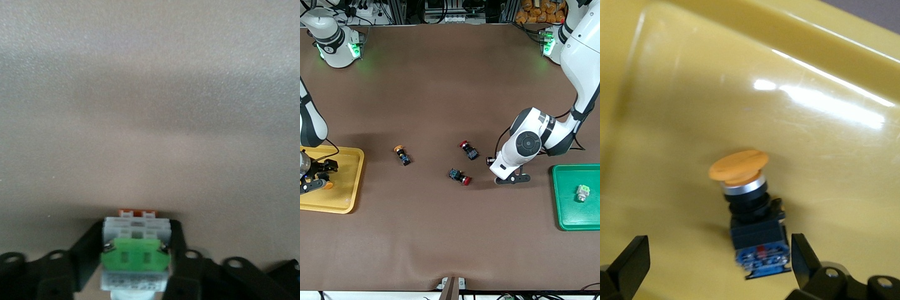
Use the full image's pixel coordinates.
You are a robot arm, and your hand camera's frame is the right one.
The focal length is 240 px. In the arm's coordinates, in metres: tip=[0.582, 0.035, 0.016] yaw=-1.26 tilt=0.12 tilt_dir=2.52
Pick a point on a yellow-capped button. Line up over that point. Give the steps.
Yellow-capped button: at (750, 208)
Going straight down, the gripper lands at: (724, 225)
Error right in the image ≈ 0.021 m
Error up in the image ≈ 0.025 m
Image right, in the arm's axes = (cos(yaw), sin(yaw)) = (cos(-1.26), sin(-1.26)) = (0.306, -0.952)
Image up, in the arm's axes = (-sin(yaw), cos(yaw)) = (0.952, 0.306)
Move = error right × image right + error up × image up = 0.021 × (0.306, -0.952) + 0.025 × (0.952, 0.306) = (0.030, -0.012) m
Goal = tip + move = (0.582, 0.035) + (0.030, -0.012) = (0.612, 0.023) m
Length of the move = √(0.030² + (-0.012)²) = 0.032 m
Lined up before moving (within 0.02 m)? 0.032 ≥ 0.02, so no
